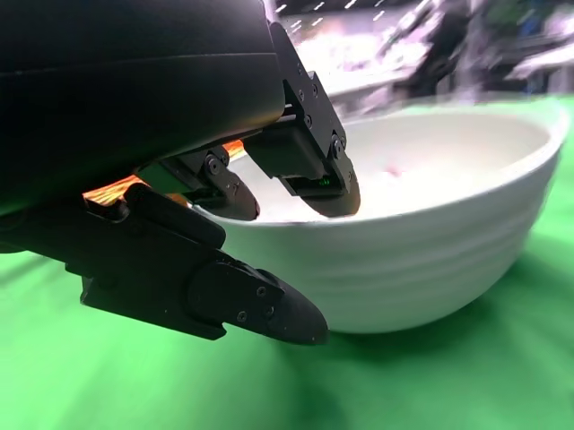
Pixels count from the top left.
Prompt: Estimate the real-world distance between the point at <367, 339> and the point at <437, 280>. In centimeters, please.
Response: 7.1

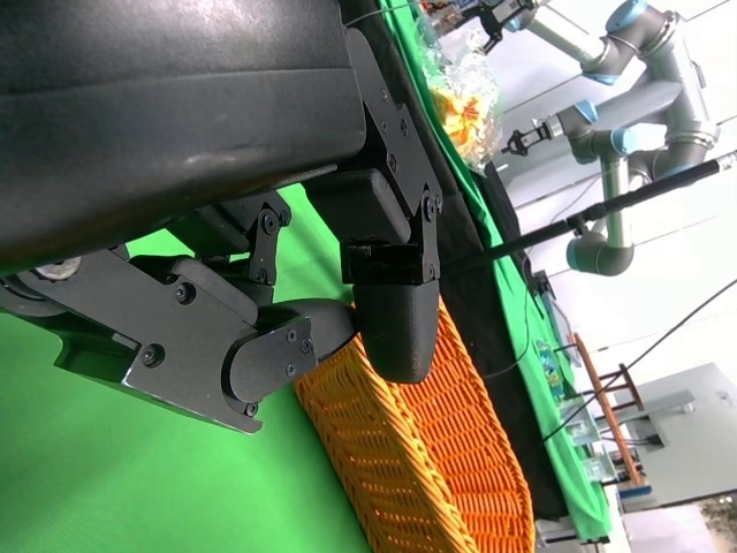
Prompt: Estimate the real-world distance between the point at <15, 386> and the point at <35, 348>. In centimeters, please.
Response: 1.7

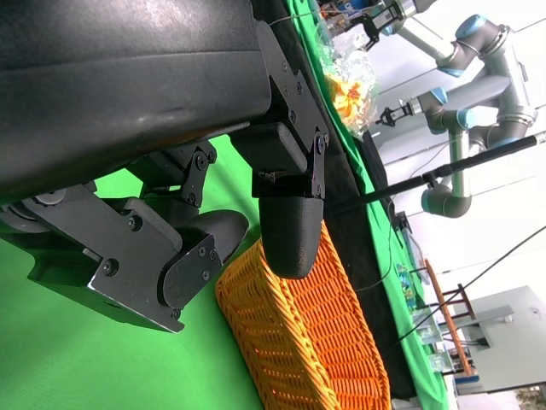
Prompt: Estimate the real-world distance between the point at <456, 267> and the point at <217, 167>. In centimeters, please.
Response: 208.3

